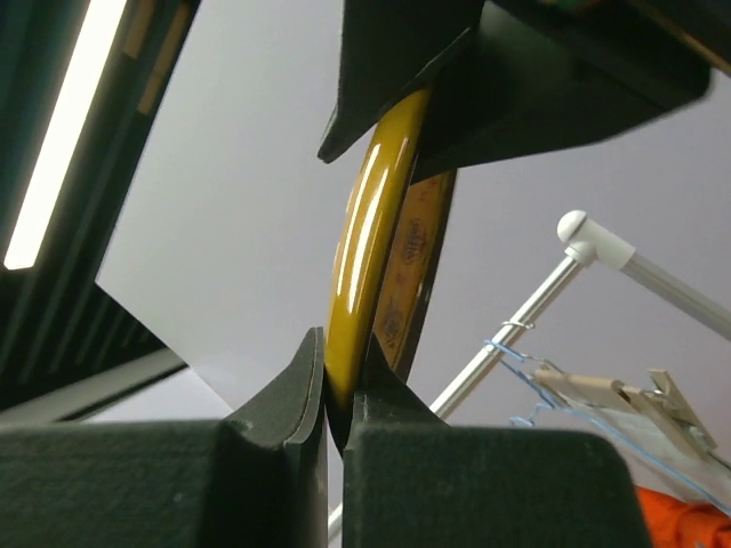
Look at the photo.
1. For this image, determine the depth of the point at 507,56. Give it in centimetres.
Approx. 9.7 centimetres
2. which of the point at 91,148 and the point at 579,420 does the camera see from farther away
The point at 91,148
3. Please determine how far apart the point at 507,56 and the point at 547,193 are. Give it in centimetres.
Approx. 52.8 centimetres
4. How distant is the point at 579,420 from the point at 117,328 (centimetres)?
Approx. 293.8 centimetres
